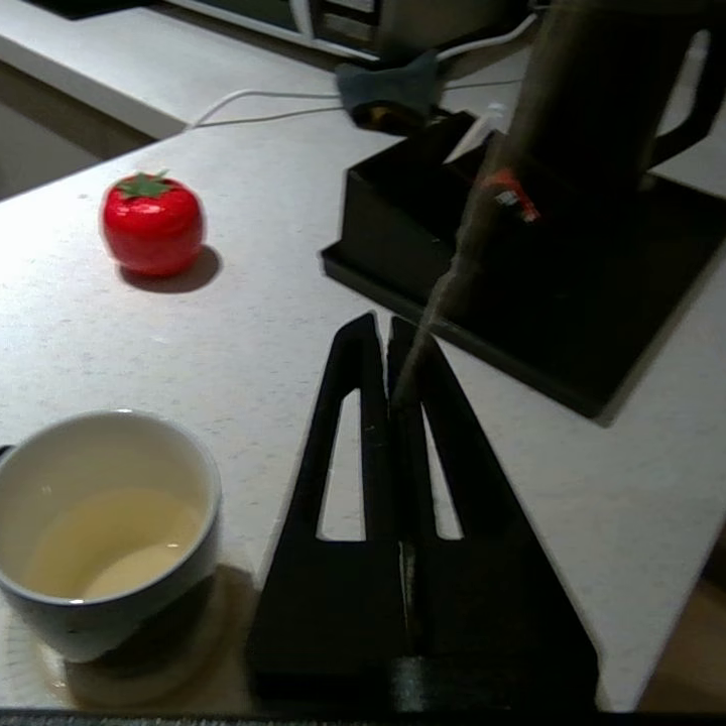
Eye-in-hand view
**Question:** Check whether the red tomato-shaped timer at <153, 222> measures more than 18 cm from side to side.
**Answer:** no

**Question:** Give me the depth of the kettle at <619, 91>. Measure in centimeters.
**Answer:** 50.7 cm

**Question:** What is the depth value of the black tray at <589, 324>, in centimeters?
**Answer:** 48.8 cm

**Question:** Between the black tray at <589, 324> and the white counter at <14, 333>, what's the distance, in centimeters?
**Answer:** 41.5 cm

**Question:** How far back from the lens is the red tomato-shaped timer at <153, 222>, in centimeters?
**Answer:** 46.8 cm

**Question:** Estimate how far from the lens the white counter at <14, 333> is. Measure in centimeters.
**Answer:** 45.4 cm

